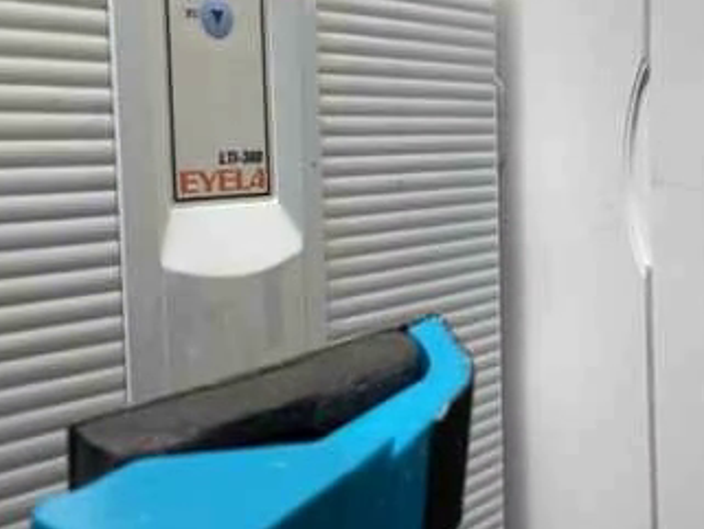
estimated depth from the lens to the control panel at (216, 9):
11 inches
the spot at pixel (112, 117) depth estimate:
10 inches
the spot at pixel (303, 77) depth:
12 inches
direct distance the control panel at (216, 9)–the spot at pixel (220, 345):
4 inches
